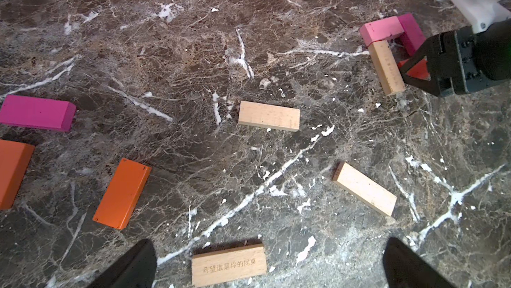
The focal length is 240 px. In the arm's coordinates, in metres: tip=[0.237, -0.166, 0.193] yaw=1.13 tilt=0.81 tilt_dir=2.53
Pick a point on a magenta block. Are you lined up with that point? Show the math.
Magenta block: at (414, 37)
Where the gripper would land if it went straight down: (238, 219)
Offset right in the picture ≈ 0.255 m
Offset up in the picture ≈ 0.238 m
Picture right, in the arm's axes = (cos(yaw), sin(yaw)) = (cos(1.13), sin(1.13)) = (0.427, 0.904)
Picture up, in the arm's axes = (-sin(yaw), cos(yaw)) = (-0.904, 0.427)
Move = offset right * picture right + offset up * picture up = 0.255 * (0.427, 0.904) + 0.238 * (-0.904, 0.427) = (-0.106, 0.332) m
Goal = tip + move = (0.237, -0.166) + (-0.106, 0.332) = (0.131, 0.166) m
Distance to move = sqrt((-0.106)^2 + 0.332^2) = 0.349 m
Lined up (within 0.02 m)? 0.349 >= 0.02, so no
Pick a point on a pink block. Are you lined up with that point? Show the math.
Pink block: at (26, 112)
Where the gripper would land if it went straight down: (238, 219)
Offset right in the picture ≈ -0.225 m
Offset up in the picture ≈ 0.100 m
Picture right, in the arm's axes = (cos(yaw), sin(yaw)) = (cos(1.13), sin(1.13)) = (0.427, 0.904)
Picture up, in the arm's axes = (-sin(yaw), cos(yaw)) = (-0.904, 0.427)
Move = offset right * picture right + offset up * picture up = -0.225 * (0.427, 0.904) + 0.100 * (-0.904, 0.427) = (-0.186, -0.161) m
Goal = tip + move = (0.237, -0.166) + (-0.186, -0.161) = (0.051, -0.327) m
Distance to move = sqrt((-0.186)^2 + (-0.161)^2) = 0.246 m
Lined up (within 0.02 m)? 0.246 >= 0.02, so no
